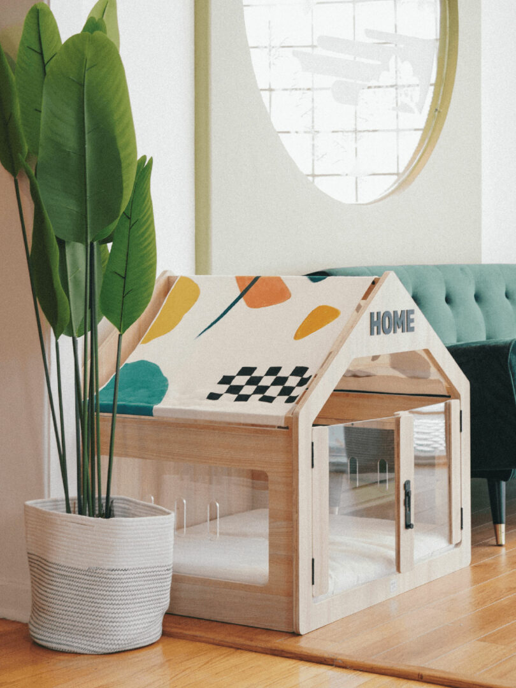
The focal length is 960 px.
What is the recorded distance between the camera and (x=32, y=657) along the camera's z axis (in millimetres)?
2043

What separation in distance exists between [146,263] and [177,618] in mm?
845

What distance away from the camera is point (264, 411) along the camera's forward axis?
219 centimetres

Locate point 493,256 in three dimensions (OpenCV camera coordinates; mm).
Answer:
(1102, -410, 4520)

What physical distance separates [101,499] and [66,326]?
0.41 meters

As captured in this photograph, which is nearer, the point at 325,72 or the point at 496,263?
the point at 325,72

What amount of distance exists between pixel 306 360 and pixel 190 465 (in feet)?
1.22

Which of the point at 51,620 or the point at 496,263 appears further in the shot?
the point at 496,263

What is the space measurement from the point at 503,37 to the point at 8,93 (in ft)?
10.4

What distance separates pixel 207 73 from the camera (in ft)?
9.79

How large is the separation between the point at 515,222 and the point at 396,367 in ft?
7.89

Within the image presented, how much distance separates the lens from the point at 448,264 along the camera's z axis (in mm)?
4090

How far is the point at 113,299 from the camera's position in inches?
83.0

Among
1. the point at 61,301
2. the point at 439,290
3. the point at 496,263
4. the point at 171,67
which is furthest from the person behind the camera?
the point at 496,263

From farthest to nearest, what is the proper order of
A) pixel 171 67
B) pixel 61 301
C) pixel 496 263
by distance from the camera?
pixel 496 263
pixel 171 67
pixel 61 301

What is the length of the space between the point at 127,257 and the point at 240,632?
87cm

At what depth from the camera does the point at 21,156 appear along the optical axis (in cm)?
215

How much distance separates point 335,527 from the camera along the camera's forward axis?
224 cm

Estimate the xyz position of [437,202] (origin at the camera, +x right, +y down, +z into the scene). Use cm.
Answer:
(77, -61, 415)

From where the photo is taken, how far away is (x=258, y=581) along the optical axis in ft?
7.19

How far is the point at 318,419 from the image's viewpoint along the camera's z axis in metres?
2.64

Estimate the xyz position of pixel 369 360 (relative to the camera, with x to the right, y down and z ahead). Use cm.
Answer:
(29, 4, 256)

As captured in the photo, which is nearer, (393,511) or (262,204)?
(393,511)
